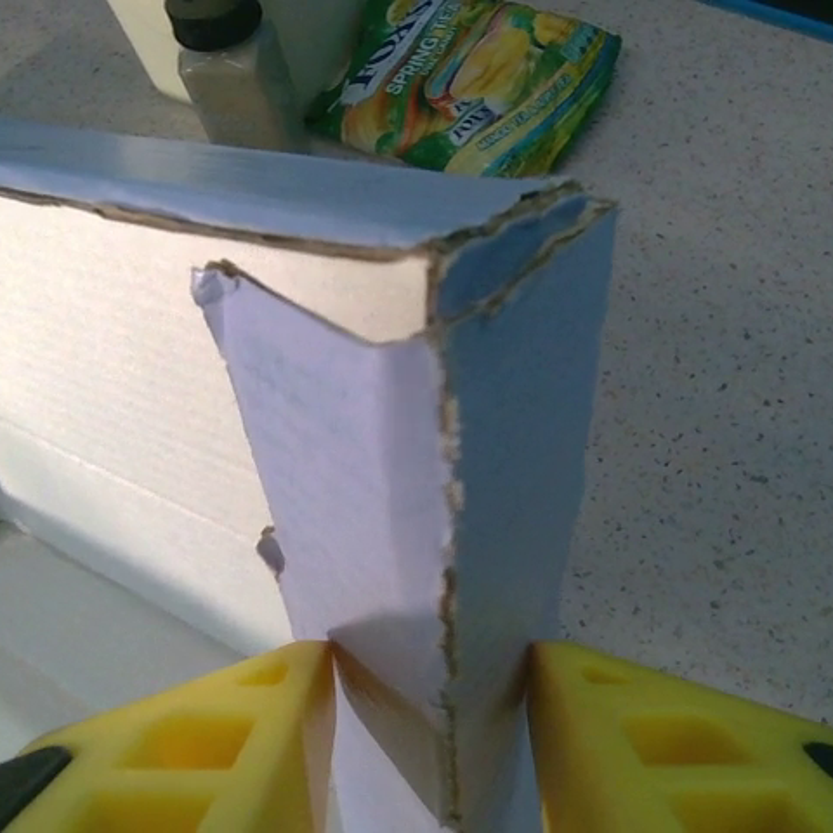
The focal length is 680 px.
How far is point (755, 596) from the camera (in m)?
0.28
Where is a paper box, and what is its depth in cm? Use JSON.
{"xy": [405, 320], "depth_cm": 5.8}
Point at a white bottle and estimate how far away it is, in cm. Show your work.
Position in the image: (235, 73)
Edges: (188, 89), (284, 59)
Span in pixels = √((284 - 188)² + (89 - 59)²) = 101 px
Actual span ≈ 5.0 cm
Distance = focal length × actual span / span in pixels = 680 × 5.0 / 101 = 33.7 cm
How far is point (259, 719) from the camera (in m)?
0.07
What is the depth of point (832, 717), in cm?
25.7
